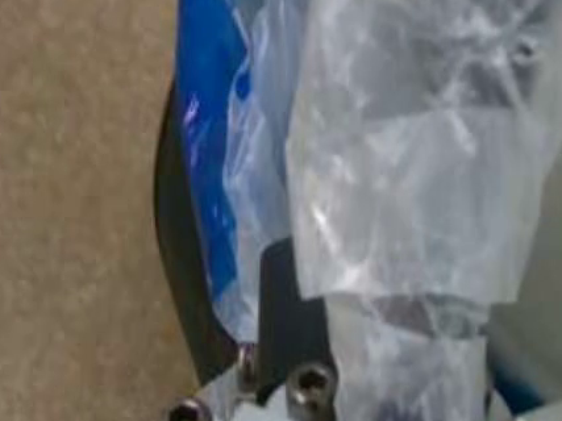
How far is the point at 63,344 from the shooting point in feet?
1.128

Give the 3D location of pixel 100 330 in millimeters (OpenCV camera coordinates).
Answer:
(-99, 50, 352)

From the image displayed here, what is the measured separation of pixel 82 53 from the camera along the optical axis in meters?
0.390

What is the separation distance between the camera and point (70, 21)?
0.393 meters

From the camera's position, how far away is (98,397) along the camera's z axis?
343 millimetres

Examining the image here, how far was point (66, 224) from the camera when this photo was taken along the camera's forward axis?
0.361m

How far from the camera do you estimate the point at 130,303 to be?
0.361 meters

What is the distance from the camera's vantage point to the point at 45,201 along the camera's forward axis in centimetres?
36.0

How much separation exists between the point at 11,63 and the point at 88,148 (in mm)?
58

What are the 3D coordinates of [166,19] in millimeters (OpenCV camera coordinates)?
(-74, -92, 415)

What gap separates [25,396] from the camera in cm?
33.1

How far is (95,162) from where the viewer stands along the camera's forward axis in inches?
14.78

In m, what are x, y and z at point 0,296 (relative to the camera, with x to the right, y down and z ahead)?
(-0.149, 0.035, 0.340)

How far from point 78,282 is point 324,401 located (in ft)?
0.920
